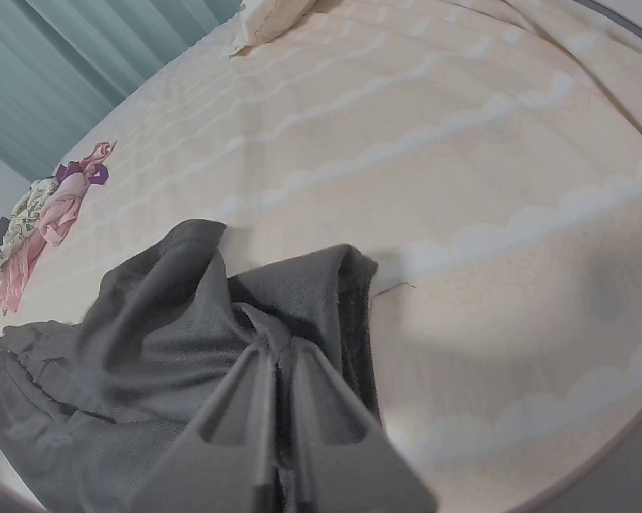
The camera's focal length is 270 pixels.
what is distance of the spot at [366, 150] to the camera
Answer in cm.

16.6 centimetres

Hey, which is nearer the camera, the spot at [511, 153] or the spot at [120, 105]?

the spot at [511, 153]

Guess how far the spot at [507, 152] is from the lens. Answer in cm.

12.5 centimetres

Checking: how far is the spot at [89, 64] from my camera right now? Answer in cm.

91.4 centimetres

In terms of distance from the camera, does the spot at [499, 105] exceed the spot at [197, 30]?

no

